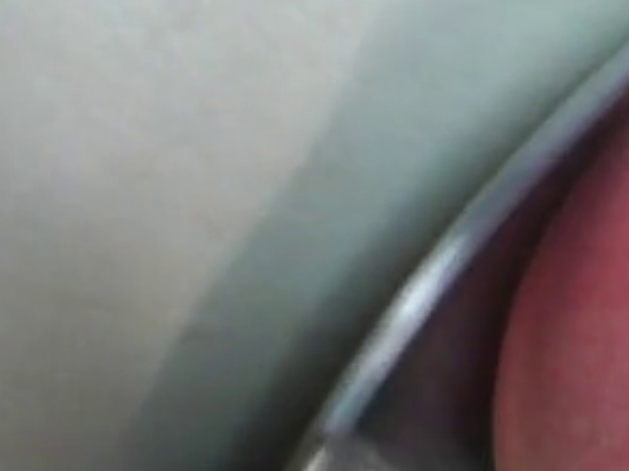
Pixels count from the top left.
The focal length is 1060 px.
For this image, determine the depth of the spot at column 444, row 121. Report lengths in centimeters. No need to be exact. 12 cm
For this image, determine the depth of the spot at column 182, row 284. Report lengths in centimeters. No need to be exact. 11 cm
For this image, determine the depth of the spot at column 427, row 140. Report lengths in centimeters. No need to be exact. 12 cm
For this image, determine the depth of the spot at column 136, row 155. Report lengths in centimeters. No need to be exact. 11 cm
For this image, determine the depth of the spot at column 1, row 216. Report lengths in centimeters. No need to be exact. 10 cm
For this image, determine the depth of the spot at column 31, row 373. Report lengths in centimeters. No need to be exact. 11 cm
